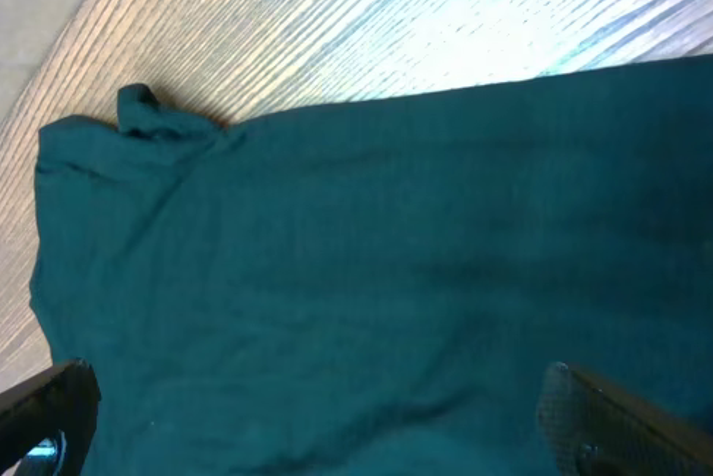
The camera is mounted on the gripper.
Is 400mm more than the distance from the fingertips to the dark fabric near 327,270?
yep
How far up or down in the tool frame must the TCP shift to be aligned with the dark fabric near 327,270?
down: 88mm
